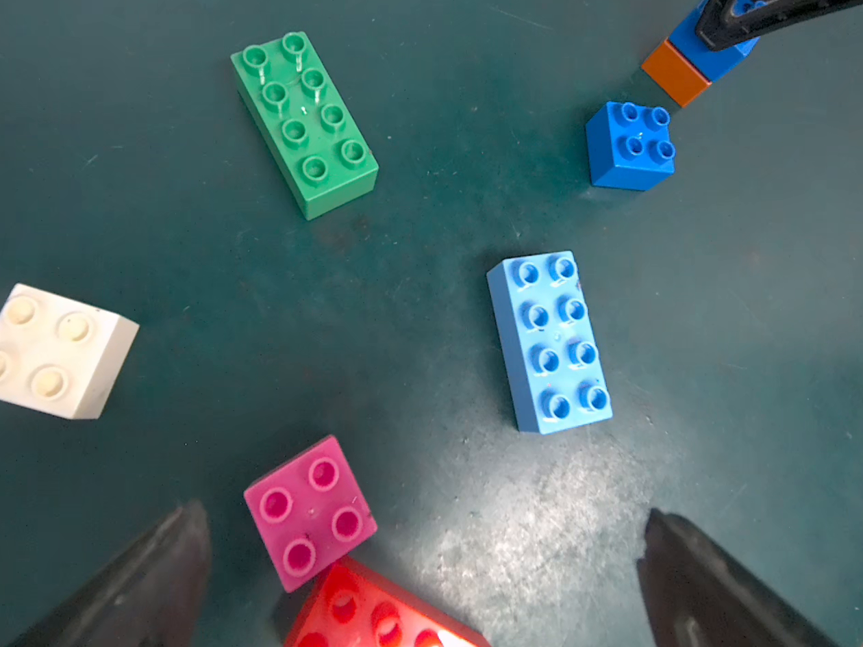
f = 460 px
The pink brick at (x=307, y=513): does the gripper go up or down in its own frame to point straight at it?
down
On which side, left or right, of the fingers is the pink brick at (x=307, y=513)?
left
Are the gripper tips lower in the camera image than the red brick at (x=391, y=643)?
no
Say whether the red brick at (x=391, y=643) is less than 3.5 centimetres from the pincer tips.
no
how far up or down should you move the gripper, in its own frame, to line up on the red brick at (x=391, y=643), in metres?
down 0.063
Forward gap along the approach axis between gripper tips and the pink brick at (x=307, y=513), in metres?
0.035
